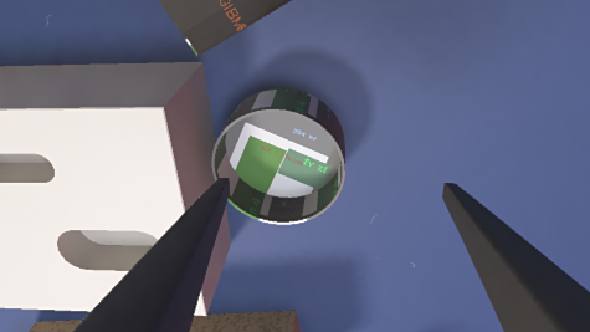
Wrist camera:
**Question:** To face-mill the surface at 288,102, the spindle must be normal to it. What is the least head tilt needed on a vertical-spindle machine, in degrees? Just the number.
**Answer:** 90

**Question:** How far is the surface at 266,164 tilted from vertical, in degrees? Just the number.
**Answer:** 90

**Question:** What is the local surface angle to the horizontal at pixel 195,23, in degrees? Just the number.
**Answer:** 0

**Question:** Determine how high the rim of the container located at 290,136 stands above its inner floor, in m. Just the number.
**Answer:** 0.022

